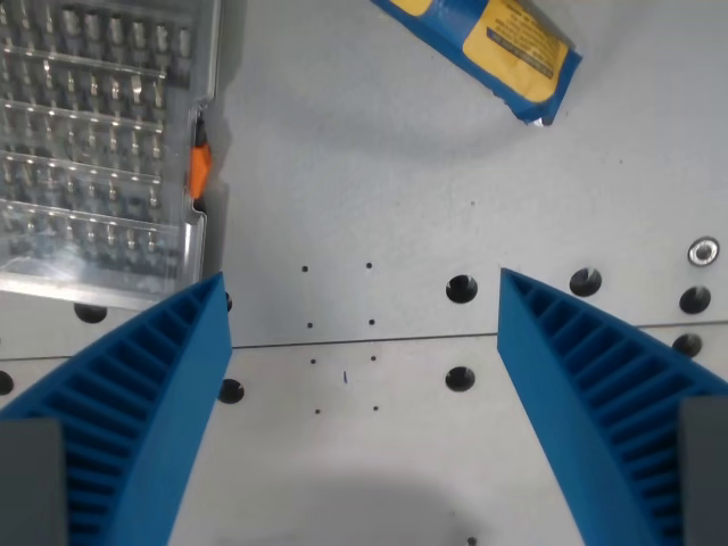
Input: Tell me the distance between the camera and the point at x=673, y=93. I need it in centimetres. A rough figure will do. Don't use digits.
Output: thirty-five centimetres
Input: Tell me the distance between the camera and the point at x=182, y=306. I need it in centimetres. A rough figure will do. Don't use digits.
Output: fourteen centimetres
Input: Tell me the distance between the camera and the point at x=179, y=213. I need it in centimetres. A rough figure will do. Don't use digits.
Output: thirty-five centimetres
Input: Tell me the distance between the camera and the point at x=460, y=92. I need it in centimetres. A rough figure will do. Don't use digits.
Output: thirty-five centimetres
